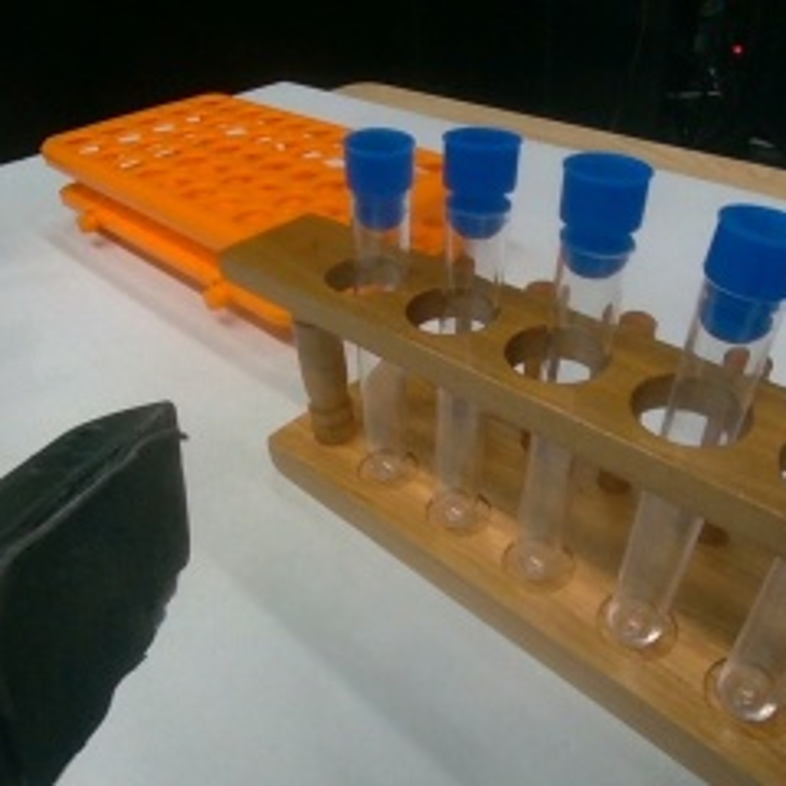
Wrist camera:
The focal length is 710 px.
(1) If objects are stored in an array ordered by image column, with index 0 at the left, which gets the last index: the blue cap located at <381, 149> or the blue-capped test tube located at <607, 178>?
Solution: The blue-capped test tube.
(2) Which side of the blue-capped test tube would you tap to send it away from the middle of the picture, left or right?
Solution: Left.
